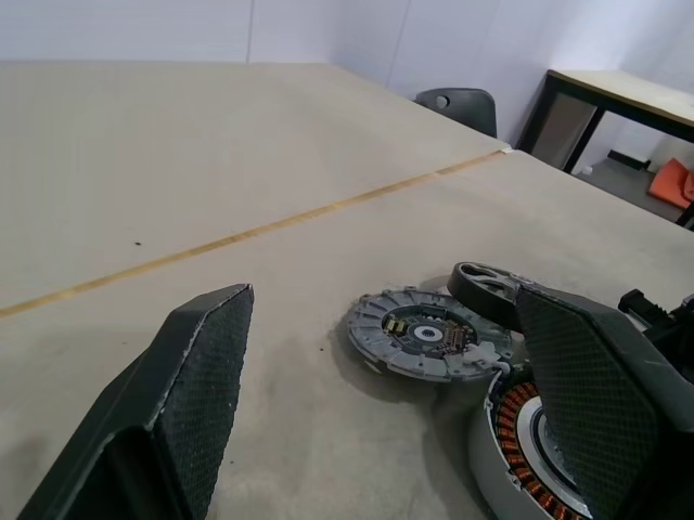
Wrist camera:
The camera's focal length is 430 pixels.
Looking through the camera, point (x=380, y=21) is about 80.2 cm away.
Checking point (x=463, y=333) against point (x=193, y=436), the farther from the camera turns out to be point (x=463, y=333).
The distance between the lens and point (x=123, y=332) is 20.0 cm.
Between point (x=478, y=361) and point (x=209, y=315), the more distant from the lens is point (x=478, y=361).
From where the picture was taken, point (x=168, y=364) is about 6.5 cm away.
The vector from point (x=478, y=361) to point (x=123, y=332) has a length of 17.2 cm.
